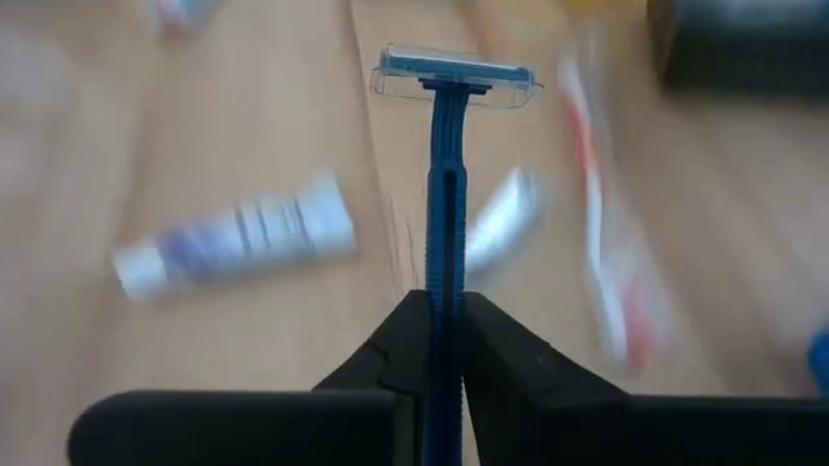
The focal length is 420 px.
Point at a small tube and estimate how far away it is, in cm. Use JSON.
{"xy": [275, 232], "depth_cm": 18.4}
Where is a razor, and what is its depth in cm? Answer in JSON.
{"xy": [456, 79], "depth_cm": 11.2}
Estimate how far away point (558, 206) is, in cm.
19.4
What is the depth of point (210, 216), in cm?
21.1
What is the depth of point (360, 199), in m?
0.207
